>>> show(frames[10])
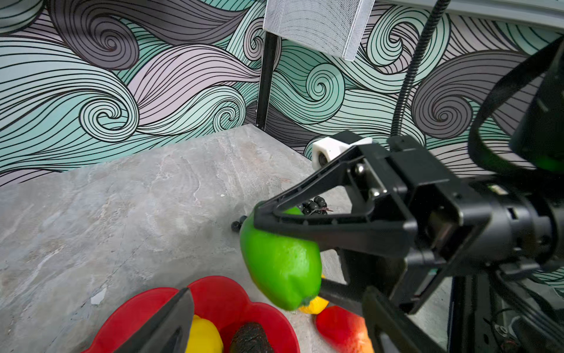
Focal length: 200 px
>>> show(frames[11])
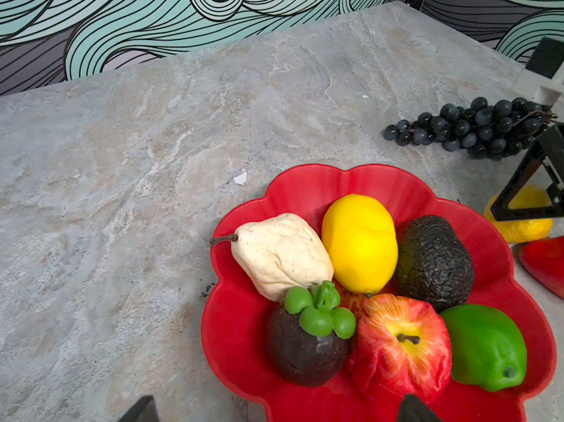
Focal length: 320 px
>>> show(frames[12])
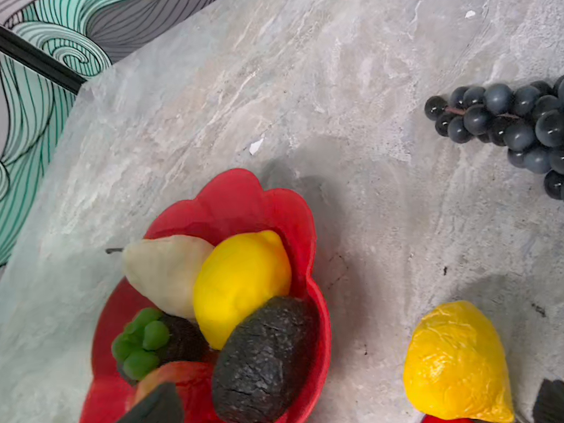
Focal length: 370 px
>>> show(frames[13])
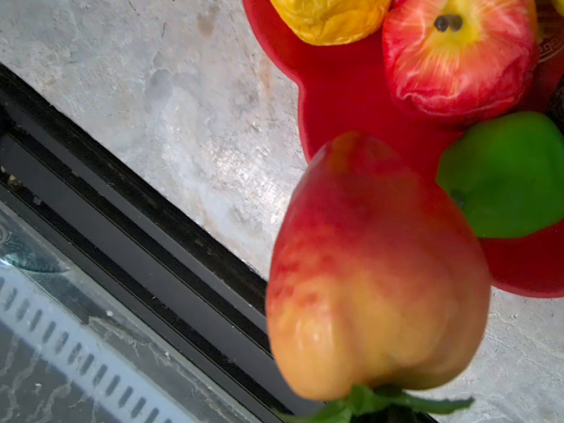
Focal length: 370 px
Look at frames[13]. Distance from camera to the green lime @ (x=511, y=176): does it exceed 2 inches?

Yes.

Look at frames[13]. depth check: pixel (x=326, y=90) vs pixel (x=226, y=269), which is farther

pixel (x=226, y=269)

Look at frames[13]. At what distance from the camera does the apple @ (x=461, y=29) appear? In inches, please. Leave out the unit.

5

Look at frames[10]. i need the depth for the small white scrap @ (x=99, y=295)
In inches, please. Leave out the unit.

11

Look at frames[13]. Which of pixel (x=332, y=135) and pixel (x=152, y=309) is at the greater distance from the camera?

pixel (x=152, y=309)

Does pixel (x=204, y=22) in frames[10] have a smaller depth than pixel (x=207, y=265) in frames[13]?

No.

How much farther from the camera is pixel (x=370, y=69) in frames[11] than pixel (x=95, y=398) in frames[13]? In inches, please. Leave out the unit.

10

